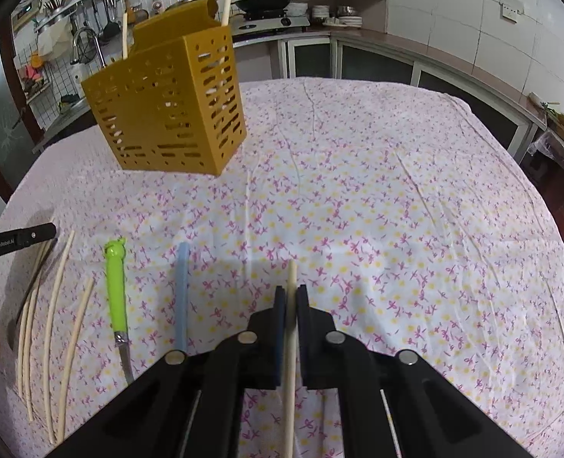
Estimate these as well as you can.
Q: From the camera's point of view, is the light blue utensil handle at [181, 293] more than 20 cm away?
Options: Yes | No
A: No
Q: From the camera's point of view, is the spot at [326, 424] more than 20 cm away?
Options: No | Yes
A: No
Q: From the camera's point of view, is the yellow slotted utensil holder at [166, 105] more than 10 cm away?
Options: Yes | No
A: Yes
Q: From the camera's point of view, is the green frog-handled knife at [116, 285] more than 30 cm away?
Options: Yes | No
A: No
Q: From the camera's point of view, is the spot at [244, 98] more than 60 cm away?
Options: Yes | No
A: No
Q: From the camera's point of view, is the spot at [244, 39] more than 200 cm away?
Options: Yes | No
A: No
